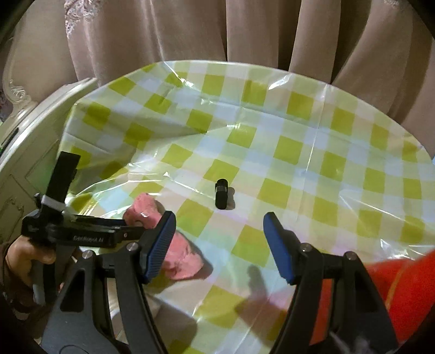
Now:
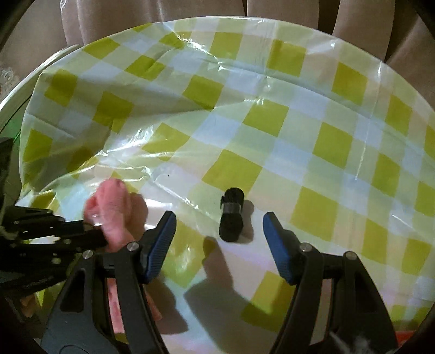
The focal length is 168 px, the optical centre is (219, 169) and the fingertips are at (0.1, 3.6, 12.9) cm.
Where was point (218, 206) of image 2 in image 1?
[213, 191]
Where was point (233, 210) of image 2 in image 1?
[222, 190]
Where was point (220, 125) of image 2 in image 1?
[212, 143]
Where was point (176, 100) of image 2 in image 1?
[181, 128]
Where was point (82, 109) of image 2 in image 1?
[114, 133]
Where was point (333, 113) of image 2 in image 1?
[287, 129]
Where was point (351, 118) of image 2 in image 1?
[301, 131]
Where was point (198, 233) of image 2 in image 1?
[202, 205]
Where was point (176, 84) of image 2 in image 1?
[181, 116]
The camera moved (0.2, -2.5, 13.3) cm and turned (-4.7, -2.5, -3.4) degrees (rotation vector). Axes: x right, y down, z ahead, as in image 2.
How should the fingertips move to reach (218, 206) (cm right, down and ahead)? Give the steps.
Same point in image 1: (213, 191)
Lens distortion: small
Without the rotation = (213, 191) rotated by (4.7, 2.5, 3.4) degrees = (219, 177)
Parallax in y = 177 − 206 = -29 px
Pixels from centre = 177 − 169 = 8 px
Depth = (focal length × move down − pixels from centre × move ahead) / parallax = (168 × (-2.5) − 8 × 13.3) / (-29) = (-420 − 106.4) / (-29) = -526.4 / (-29) = 18.2 cm
Right of the camera = (x − centre x) × depth / focal length = (218 − 219) × 18.2 / 168 = -0.1 cm
Down from the camera = (y − centre y) × depth / focal length = (206 − 169) × 18.2 / 168 = 4.0 cm
Offset = (right, down, depth) − fingertips = (-0.1, 4.0, 18.2) − (0.1, 3.6, 12.9) = (-0.2, 0.4, 5.3) cm
Is that point where the fingertips would close? no
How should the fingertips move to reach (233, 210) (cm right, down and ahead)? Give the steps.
Same point in image 1: (222, 190)
Lens distortion: small
Without the rotation = (222, 190) rotated by (4.7, 2.5, 3.4) degrees = (228, 176)
Parallax in y = 176 − 210 = -34 px
Pixels from centre = 176 − 169 = 7 px
Depth = (focal length × move down − pixels from centre × move ahead) / parallax = (168 × (-2.5) − 7 × 13.3) / (-34) = (-420 − 93.1) / (-34) = -513.1 / (-34) = 15.1 cm
Right of the camera = (x − centre x) × depth / focal length = (233 − 219) × 15.1 / 168 = 1.3 cm
Down from the camera = (y − centre y) × depth / focal length = (210 − 169) × 15.1 / 168 = 3.7 cm
Offset = (right, down, depth) − fingertips = (1.3, 3.7, 15.1) − (0.1, 3.6, 12.9) = (1.2, 0.1, 2.2) cm
Is that point where the fingertips would close? no
